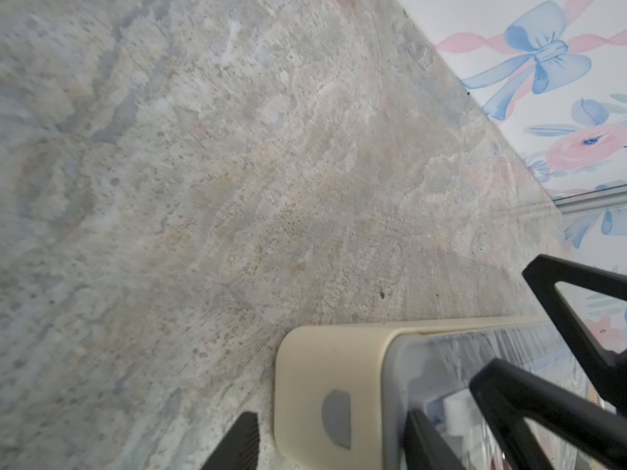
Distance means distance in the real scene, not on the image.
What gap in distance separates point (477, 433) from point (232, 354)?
0.327ft

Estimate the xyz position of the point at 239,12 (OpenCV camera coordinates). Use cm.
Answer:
(-3.3, -9.5, 14.9)

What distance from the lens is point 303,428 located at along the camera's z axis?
11.4 cm

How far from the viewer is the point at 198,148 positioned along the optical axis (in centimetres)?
12.6

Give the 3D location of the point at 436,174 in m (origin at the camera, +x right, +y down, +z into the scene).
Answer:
(0.106, -0.049, 0.264)

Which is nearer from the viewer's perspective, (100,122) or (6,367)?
(6,367)

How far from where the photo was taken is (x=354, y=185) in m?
0.187

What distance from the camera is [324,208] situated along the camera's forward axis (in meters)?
0.167

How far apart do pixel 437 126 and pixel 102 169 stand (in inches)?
10.24

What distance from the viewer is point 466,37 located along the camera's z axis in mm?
331

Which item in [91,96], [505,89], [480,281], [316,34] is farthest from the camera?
[505,89]

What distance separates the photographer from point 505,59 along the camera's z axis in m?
0.356

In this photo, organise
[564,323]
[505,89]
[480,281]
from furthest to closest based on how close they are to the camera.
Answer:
[505,89]
[480,281]
[564,323]

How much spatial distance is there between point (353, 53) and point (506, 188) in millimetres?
307

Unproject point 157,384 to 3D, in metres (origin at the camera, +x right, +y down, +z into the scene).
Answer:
(-0.051, 0.046, 0.105)

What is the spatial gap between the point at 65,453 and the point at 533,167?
0.724 meters

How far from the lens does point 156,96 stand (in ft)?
0.390

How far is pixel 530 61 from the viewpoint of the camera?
356 millimetres

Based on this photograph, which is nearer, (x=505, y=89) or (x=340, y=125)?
(x=340, y=125)

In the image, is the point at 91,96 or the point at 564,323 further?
the point at 564,323

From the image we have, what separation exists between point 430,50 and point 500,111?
21.8 cm

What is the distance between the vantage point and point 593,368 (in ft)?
0.487
